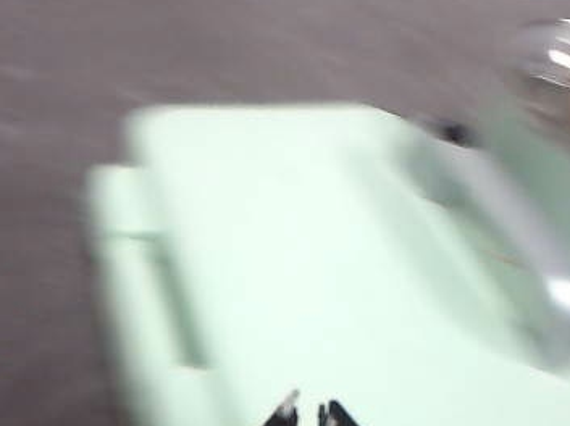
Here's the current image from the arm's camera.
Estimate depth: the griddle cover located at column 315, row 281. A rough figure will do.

316mm

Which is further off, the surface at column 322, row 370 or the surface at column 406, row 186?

the surface at column 406, row 186

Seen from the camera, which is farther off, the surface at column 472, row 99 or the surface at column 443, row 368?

the surface at column 472, row 99

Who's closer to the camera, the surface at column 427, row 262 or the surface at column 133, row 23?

the surface at column 427, row 262

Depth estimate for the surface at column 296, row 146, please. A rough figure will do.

392mm

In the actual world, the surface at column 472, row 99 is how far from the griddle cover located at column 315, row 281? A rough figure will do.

399mm

